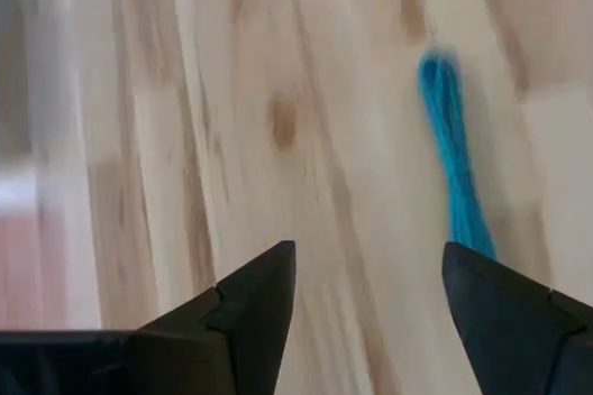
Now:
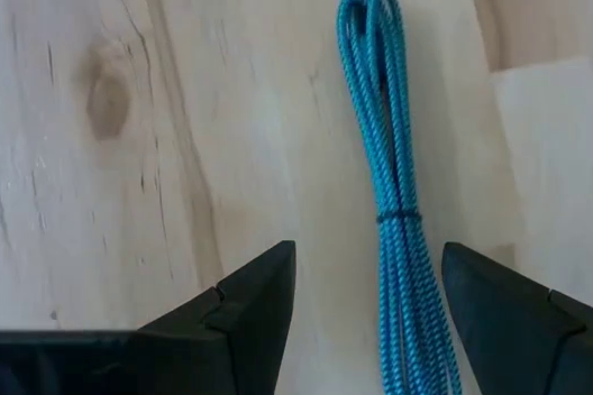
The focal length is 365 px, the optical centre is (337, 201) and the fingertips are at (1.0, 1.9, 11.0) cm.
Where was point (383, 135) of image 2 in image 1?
[449, 135]
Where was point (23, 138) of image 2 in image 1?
[238, 152]
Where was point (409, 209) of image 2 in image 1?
[465, 171]
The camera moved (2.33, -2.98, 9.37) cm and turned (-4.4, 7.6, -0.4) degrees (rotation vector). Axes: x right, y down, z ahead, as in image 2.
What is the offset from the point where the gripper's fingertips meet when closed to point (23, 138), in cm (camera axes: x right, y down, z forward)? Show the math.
Match in image 1: (238, 152)
Lens distortion: small
Corrected for the turn = (238, 152) rotated by (4.4, -7.6, 0.4) degrees = (182, 119)
Parallax in x = 182 - 23 = 159 px
Pixels from centre = 182 - 337 = -155 px
Depth = (focal length * move right - pixels from centre * move ahead) / parallax = (365 * 2.33 - (-155) * 9.37) / 159 = (850.45 - (-1452.35)) / 159 = 2302.8 / 159 = 14.5 cm
Right of the camera ≈ -12.7 cm
Down from the camera ≈ -2.6 cm
From the fingertips = (right, down, depth) - fingertips = (-12.7, -2.6, 14.5) - (1.0, 1.9, 11.0) = (-13.7, -4.5, 3.5) cm
Between the fingers? no
